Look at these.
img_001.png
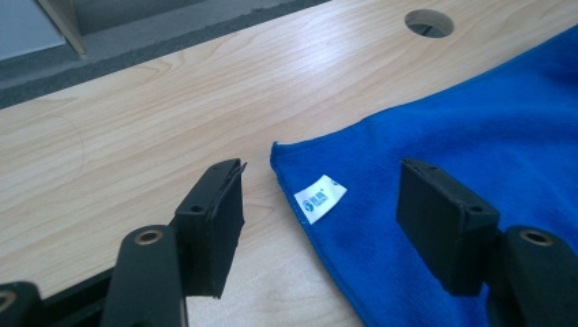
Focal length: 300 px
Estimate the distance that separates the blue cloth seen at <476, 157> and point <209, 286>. The Euclidean distance from the blue cloth seen at <476, 157> to point <209, 286> measures 0.205 m.
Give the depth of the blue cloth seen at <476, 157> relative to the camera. From the lens, the blue cloth seen at <476, 157> is about 0.208 m away.
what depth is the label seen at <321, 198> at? The distance from the camera to the label seen at <321, 198> comes out to 0.190 m.
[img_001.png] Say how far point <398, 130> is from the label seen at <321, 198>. The distance from point <398, 130> to the label seen at <321, 198> is 0.075 m.
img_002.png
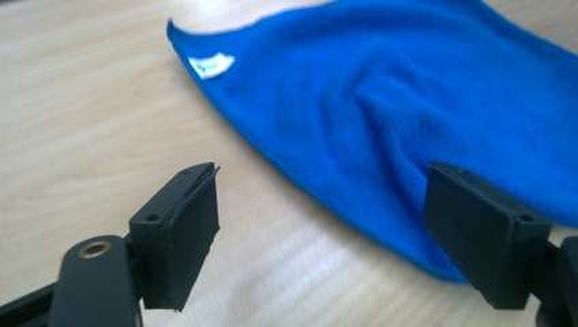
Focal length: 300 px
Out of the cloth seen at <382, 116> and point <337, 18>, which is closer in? Depth-wise, of the cloth seen at <382, 116> and point <337, 18>, the nearer is the cloth seen at <382, 116>.
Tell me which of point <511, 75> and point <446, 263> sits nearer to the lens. Looking at point <511, 75> and point <446, 263>, the camera sits closer to point <446, 263>.
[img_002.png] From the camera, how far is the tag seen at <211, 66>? Along the camera's viewing axis, the tag seen at <211, 66> is 0.227 m out.
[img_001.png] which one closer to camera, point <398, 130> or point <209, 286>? In the depth comparison of point <398, 130> and point <209, 286>, the closer one is point <209, 286>.
